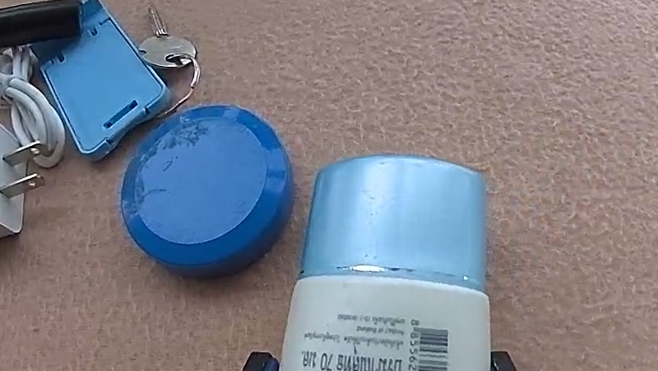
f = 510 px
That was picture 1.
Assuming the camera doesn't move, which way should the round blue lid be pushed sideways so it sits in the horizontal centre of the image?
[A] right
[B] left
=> A
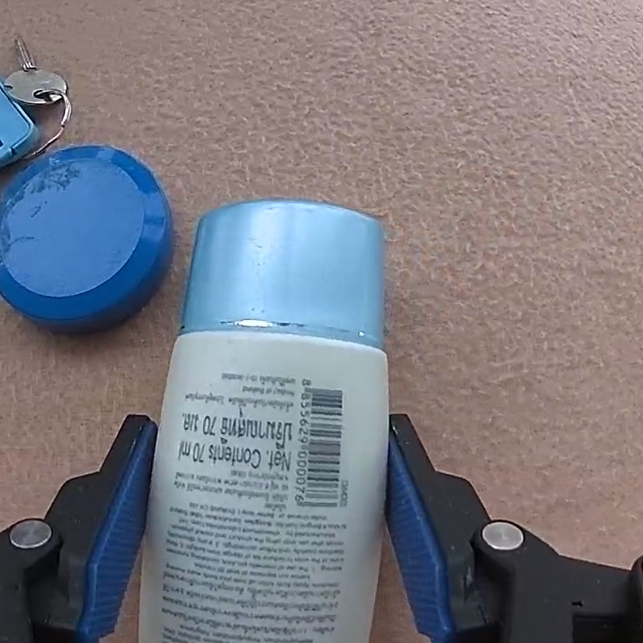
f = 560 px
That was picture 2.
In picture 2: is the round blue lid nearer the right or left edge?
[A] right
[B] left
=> B
